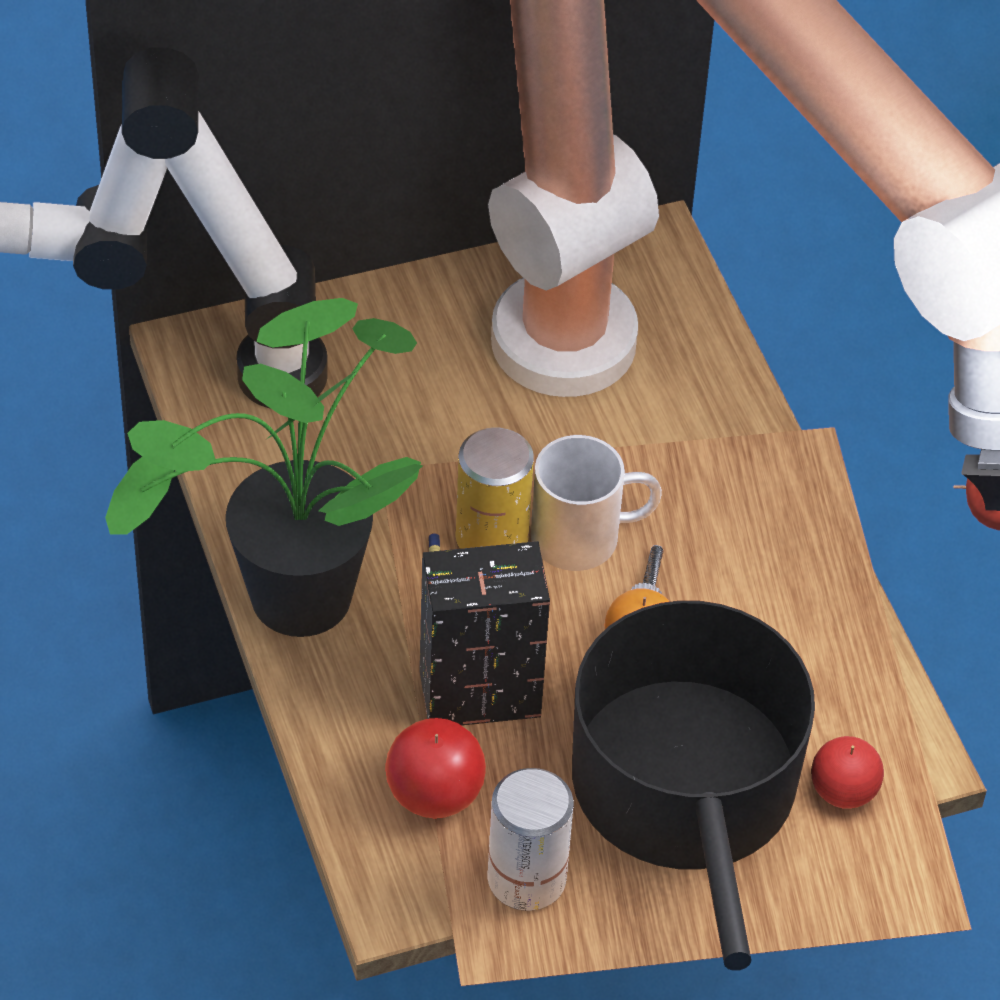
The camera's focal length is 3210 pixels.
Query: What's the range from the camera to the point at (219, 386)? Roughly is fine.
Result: 302 centimetres
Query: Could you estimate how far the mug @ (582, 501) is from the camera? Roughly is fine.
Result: 294 centimetres
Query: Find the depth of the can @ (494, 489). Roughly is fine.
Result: 280 centimetres
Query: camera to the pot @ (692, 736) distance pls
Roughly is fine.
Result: 278 centimetres
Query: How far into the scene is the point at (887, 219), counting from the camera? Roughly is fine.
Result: 407 centimetres
